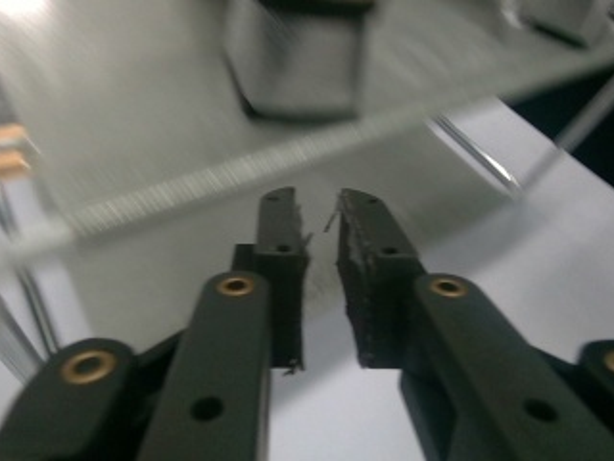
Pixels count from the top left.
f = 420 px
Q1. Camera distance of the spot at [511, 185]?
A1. It's about 483 millimetres away.

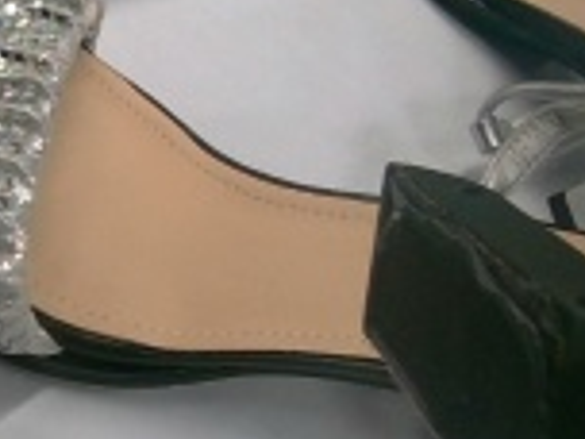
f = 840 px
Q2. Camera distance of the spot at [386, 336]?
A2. It's about 112 millimetres away.

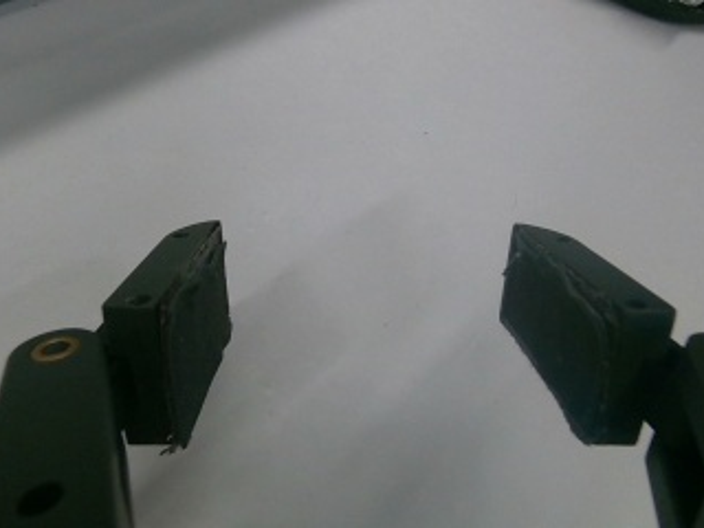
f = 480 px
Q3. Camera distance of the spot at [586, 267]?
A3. It's about 86 millimetres away.

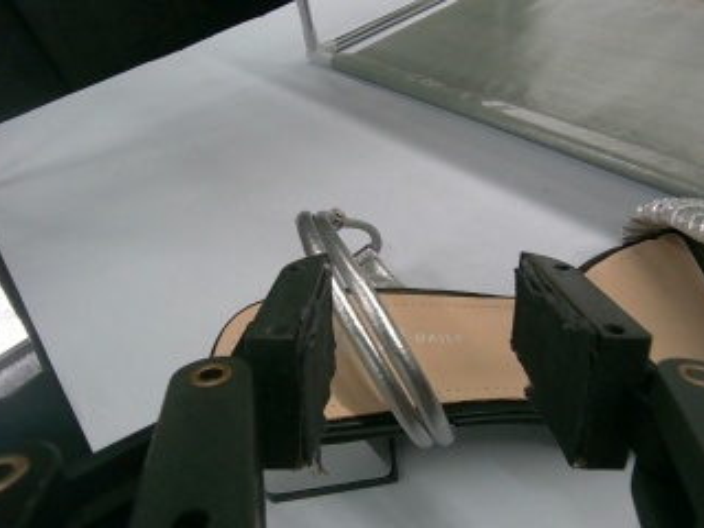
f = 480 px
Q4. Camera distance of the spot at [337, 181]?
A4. It's about 299 millimetres away.

